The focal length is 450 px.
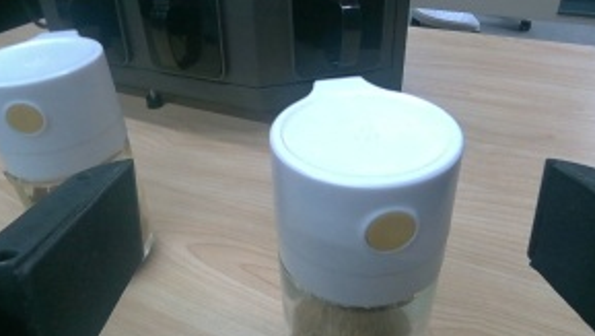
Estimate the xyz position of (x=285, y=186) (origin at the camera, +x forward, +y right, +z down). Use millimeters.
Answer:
(150, -4, 6)

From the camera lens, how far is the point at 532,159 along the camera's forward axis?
0.388 m

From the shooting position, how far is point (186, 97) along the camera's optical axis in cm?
48.2

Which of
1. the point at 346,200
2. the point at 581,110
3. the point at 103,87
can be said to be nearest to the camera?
the point at 346,200

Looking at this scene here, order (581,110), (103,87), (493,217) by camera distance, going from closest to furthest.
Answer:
(103,87) < (493,217) < (581,110)

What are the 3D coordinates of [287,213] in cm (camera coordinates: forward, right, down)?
(15.6, -0.4, 1.6)

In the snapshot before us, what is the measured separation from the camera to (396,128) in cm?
15.7

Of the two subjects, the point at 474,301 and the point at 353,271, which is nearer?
the point at 353,271

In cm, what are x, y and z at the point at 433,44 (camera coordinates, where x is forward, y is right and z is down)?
(63.4, 19.4, -17.7)

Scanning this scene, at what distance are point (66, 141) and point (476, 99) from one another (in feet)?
1.351

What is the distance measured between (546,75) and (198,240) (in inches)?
18.13

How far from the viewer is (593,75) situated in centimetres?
53.4

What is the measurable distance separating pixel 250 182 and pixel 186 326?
0.141 metres

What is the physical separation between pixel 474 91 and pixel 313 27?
0.210 metres

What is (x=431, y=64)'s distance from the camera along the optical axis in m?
0.573

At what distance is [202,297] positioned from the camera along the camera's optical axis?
0.919 feet

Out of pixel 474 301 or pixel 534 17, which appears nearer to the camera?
pixel 474 301

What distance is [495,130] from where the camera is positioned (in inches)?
16.99

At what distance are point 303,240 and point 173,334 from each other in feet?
0.473

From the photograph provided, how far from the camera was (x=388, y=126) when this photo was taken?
15.8 cm

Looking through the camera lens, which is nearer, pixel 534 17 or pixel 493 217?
pixel 493 217

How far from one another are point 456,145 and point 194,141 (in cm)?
32.9

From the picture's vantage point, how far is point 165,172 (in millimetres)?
395
